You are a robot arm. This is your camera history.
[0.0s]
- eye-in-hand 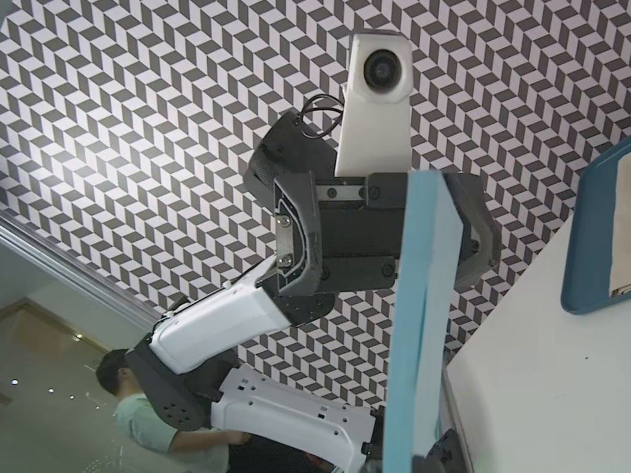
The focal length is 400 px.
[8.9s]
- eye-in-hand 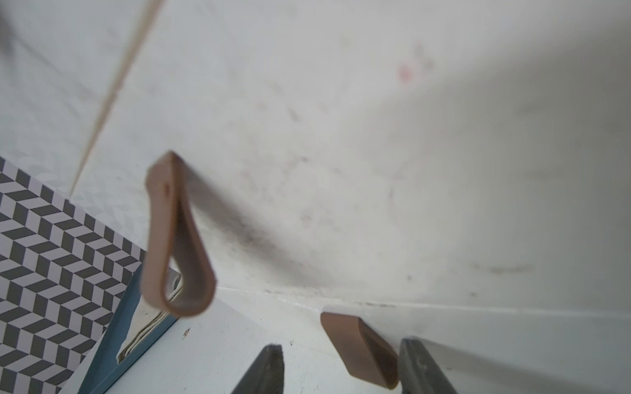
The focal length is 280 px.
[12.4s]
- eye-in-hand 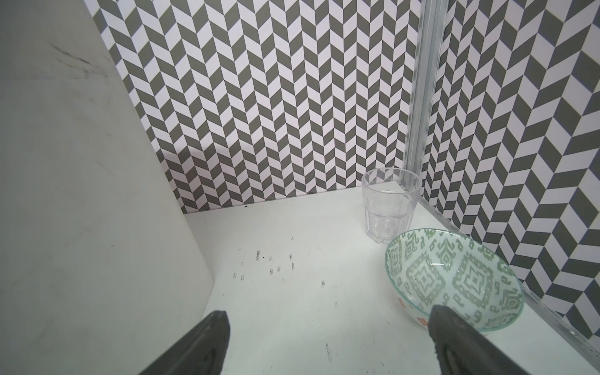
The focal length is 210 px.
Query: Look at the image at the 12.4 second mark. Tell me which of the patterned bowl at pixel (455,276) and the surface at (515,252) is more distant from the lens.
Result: the surface at (515,252)
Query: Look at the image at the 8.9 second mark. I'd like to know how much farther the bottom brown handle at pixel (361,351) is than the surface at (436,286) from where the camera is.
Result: 3.7 cm
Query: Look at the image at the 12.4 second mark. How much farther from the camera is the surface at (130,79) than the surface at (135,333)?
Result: 21.8 cm
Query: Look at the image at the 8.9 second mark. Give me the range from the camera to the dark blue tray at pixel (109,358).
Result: 37.4 cm
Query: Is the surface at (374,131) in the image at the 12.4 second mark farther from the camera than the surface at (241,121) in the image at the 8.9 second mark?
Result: yes
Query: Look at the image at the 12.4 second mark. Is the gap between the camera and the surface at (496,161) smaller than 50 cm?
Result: yes
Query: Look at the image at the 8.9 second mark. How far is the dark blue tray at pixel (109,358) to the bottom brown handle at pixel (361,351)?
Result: 42.8 cm
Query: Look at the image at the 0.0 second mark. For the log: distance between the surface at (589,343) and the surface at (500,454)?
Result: 16.3 cm
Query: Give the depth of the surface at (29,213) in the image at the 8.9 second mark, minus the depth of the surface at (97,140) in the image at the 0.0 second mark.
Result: -21.3 cm
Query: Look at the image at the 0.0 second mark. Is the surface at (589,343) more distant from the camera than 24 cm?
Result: yes
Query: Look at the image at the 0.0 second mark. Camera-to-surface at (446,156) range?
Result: 66.2 cm
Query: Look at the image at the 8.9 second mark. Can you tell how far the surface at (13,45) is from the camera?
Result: 6.5 cm
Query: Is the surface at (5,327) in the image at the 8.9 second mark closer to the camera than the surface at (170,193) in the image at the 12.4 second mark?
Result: no
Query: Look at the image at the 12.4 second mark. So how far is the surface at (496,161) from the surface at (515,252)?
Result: 12.5 cm
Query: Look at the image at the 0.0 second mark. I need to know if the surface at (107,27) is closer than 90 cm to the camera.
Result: yes
